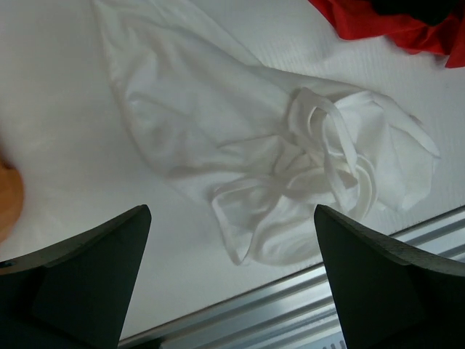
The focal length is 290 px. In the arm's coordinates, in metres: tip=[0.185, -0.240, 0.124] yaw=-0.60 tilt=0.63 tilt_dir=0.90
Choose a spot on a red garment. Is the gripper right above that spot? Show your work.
Red garment: pixel (354, 18)
Spot straight below the gripper: (226, 166)
Offset right in the image ≈ 0.102 m
Offset up in the image ≈ 0.120 m
Image right, in the arm's axes = (cos(yaw), sin(yaw)) = (cos(-0.60), sin(-0.60)) = (0.825, -0.565)
Image up, in the arm's axes = (-sin(yaw), cos(yaw)) = (0.565, 0.825)
Move = offset right × image right + offset up × image up = 0.102 × (0.825, -0.565) + 0.120 × (0.565, 0.825) = (0.152, 0.041) m
New position = tip + move = (0.185, -0.240) + (0.152, 0.041) = (0.337, -0.199) m
Length of the move = √(0.152² + 0.041²) = 0.157 m
Lined up (within 0.02 m)? 0.157 ≥ 0.02, so no
